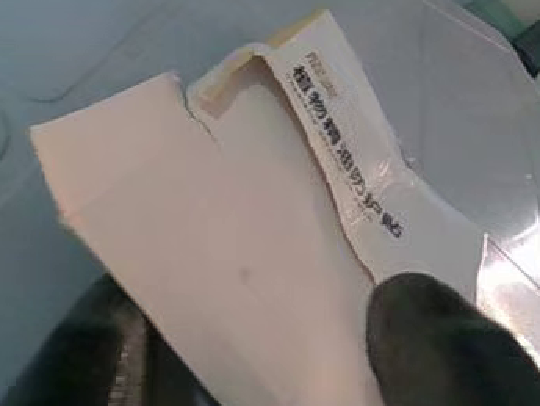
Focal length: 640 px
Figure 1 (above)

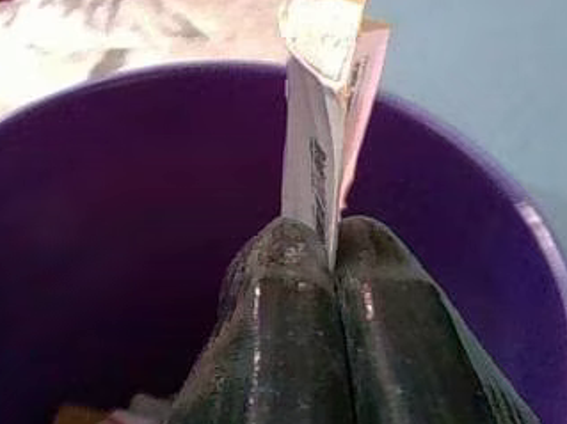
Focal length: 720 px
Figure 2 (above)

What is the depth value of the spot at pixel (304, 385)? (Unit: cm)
Around 6.2 centimetres
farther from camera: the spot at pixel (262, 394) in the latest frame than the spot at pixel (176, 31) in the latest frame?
No
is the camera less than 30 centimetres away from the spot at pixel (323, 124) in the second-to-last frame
Yes
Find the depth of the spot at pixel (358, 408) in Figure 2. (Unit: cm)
Around 6.4 centimetres
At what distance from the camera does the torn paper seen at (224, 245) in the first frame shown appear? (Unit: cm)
Around 10.9 centimetres
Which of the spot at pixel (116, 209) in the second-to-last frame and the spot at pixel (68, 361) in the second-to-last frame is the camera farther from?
The spot at pixel (116, 209) in the second-to-last frame
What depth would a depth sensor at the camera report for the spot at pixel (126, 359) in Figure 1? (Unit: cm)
Around 7.7 centimetres
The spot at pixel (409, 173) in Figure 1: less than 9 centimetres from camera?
No
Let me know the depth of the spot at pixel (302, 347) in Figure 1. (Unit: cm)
Around 10.4 centimetres
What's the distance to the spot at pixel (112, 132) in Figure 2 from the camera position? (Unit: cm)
Around 36.2 centimetres
